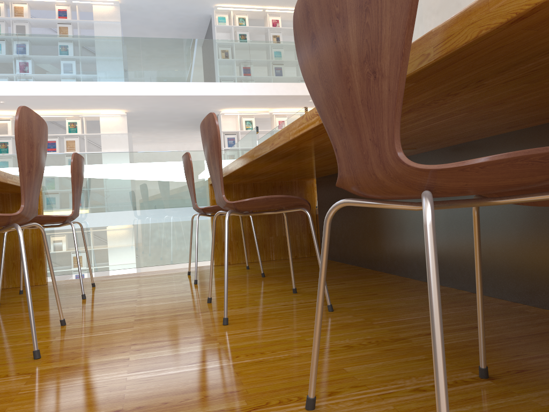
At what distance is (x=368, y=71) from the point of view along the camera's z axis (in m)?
0.59

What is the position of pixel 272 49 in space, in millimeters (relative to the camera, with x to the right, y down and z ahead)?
(-33, -2745, 8349)

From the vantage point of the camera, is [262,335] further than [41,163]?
No

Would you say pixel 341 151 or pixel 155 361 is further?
pixel 155 361

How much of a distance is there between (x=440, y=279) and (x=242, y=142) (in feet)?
13.9

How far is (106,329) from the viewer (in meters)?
1.57

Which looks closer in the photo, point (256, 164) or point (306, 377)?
point (306, 377)

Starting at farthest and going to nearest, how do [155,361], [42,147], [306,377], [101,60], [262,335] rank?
[101,60] > [42,147] > [262,335] > [155,361] > [306,377]

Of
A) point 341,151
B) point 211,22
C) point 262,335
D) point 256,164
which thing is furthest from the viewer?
point 211,22

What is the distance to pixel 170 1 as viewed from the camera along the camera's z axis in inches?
348

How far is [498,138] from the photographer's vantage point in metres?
1.59

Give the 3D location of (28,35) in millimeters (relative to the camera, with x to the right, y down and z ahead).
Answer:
(-3795, -2628, 7341)

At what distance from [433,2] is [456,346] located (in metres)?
9.38

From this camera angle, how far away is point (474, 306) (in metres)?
1.55

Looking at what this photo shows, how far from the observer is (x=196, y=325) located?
60.5 inches

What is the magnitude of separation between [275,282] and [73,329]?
3.30 ft

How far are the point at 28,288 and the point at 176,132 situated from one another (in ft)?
33.5

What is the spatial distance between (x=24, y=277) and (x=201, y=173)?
205 centimetres

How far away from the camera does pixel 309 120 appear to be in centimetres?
123

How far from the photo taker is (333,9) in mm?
628

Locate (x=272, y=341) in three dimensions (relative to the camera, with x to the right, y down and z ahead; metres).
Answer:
(-0.01, 0.37, 1.29)

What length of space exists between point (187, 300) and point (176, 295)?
160mm

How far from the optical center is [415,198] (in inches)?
26.2
